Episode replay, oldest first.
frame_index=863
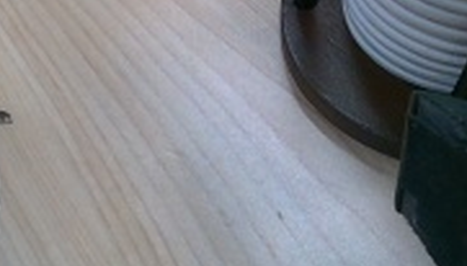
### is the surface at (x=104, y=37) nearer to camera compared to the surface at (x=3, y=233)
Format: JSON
{"result": false}

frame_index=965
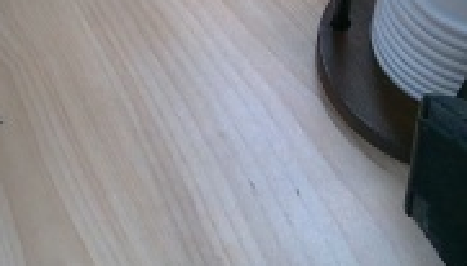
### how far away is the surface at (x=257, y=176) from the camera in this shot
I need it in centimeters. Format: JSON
{"result_cm": 22.8}

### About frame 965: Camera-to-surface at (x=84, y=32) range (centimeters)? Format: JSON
{"result_cm": 26.6}

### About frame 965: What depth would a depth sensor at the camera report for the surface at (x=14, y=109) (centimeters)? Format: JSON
{"result_cm": 24.5}

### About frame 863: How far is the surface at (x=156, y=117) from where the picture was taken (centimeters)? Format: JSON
{"result_cm": 19.9}

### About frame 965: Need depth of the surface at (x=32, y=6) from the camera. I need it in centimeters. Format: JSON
{"result_cm": 27.5}

